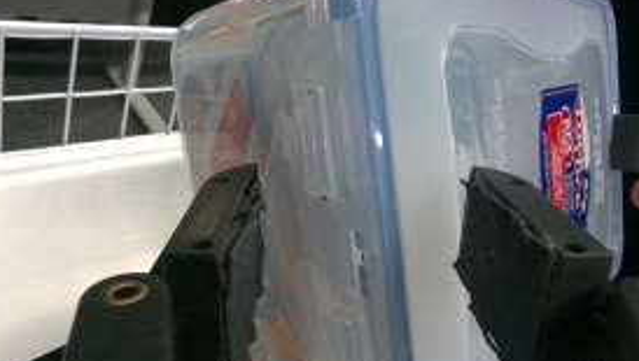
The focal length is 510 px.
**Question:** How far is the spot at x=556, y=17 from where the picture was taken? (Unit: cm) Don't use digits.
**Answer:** twenty centimetres

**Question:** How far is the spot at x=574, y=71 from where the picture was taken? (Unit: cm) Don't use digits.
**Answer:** twenty-one centimetres

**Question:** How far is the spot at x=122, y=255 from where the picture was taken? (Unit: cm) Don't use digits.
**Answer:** eighteen centimetres

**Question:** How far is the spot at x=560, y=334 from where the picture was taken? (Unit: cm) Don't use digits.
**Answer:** eight centimetres

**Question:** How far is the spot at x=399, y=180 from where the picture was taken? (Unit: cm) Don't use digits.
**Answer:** ten centimetres

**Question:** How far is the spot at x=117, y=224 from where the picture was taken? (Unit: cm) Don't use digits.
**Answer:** nineteen centimetres

